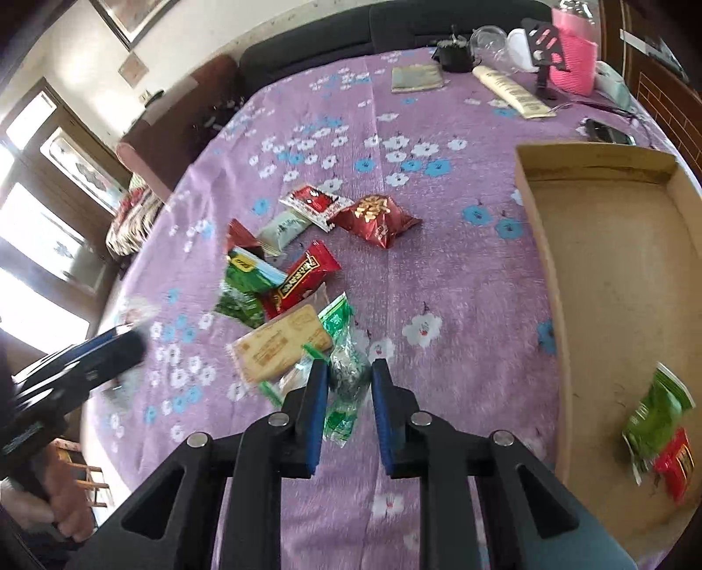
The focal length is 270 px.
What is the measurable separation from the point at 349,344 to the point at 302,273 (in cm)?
9.2

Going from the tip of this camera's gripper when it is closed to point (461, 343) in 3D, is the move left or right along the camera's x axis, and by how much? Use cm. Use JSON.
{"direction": "right", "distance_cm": 6.9}

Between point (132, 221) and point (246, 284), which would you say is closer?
point (246, 284)

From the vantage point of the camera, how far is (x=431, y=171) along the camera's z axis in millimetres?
226

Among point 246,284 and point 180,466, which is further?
point 246,284

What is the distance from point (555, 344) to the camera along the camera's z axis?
0.134m

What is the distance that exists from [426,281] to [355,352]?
0.090 meters

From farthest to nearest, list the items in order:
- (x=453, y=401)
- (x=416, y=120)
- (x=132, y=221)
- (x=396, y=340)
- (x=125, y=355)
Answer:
(x=132, y=221)
(x=416, y=120)
(x=396, y=340)
(x=453, y=401)
(x=125, y=355)

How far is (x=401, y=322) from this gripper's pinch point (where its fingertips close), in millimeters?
63

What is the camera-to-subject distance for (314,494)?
0.475ft

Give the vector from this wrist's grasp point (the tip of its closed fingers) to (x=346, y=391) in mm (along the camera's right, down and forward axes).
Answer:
(-3, 5, -15)

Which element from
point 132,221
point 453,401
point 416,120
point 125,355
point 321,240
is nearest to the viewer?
point 125,355

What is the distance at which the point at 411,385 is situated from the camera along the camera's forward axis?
0.159 m

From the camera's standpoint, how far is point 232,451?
2.61 inches

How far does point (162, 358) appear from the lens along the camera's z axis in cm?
24.5

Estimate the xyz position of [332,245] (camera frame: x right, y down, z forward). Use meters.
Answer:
(-0.015, -0.043, 0.227)

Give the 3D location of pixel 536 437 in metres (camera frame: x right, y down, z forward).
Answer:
(0.112, 0.084, 0.116)

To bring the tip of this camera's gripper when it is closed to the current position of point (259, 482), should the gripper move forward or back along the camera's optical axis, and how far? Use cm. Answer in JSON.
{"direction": "back", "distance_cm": 7.7}

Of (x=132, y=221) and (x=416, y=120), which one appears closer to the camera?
(x=416, y=120)

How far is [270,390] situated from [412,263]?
13.5cm

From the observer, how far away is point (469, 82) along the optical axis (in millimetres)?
280

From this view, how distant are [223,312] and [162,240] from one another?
0.846ft

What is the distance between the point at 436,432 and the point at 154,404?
0.964ft

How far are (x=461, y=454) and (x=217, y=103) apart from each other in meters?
1.750

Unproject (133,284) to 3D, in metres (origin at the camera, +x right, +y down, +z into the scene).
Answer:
(-0.346, -0.020, 0.329)

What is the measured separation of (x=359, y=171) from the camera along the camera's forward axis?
256mm

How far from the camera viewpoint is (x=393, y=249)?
0.204 meters
